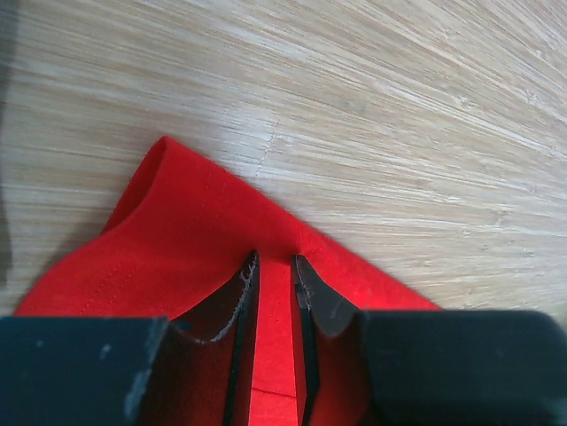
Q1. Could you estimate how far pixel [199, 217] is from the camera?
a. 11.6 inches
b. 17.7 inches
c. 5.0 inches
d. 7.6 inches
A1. c

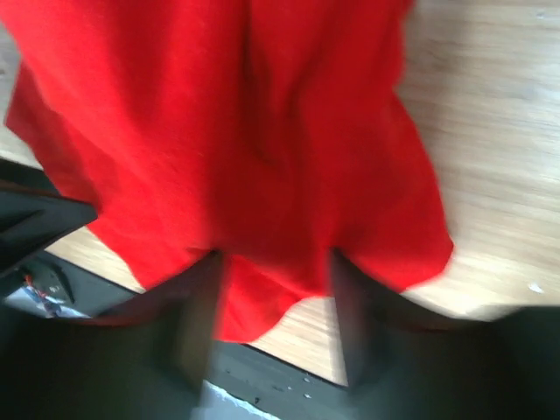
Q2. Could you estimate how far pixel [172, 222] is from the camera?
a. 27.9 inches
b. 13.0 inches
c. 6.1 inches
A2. c

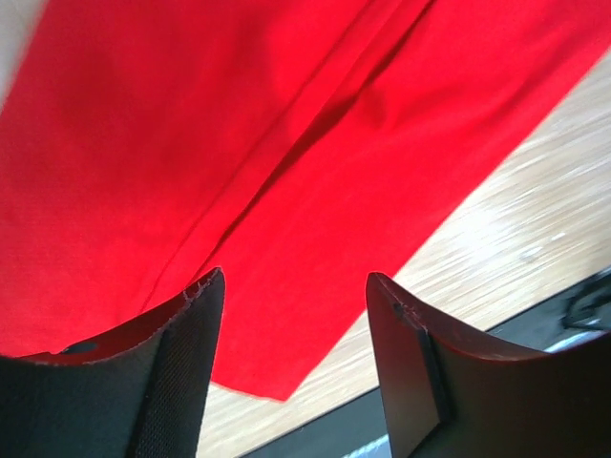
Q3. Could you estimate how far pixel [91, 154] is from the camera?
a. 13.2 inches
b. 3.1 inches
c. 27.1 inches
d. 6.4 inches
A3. d

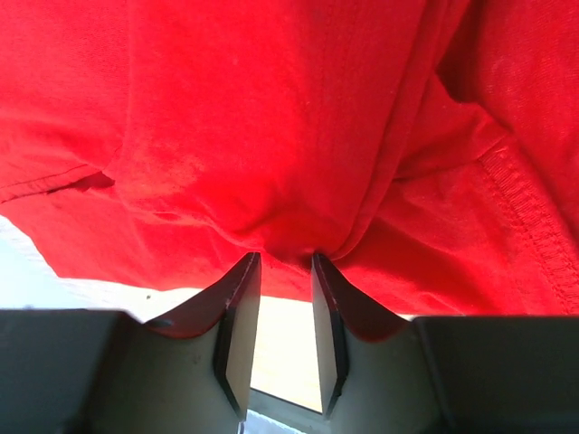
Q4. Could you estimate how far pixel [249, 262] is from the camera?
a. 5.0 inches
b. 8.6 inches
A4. a

